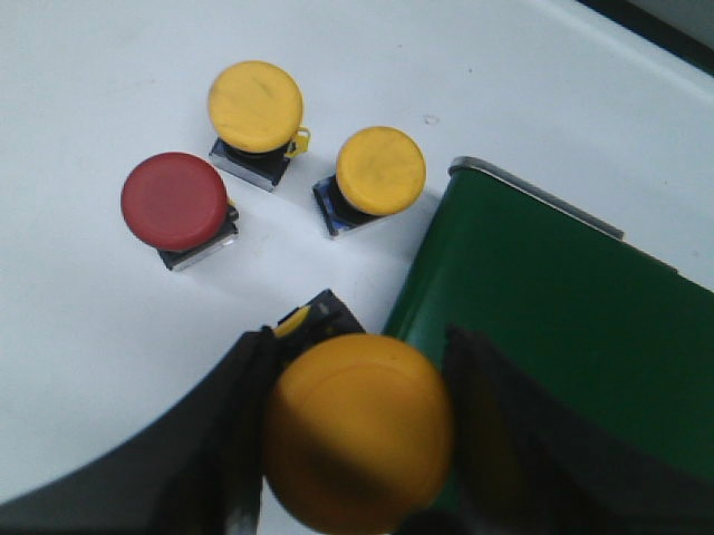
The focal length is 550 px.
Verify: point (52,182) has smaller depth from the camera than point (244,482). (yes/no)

No

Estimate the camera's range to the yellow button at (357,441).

About 10.2 cm from the camera.

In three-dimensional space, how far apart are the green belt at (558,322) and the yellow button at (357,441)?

Approximately 15.8 cm.

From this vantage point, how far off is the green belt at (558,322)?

The depth is 23.5 cm.

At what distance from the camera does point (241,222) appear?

It's about 28.5 cm away.

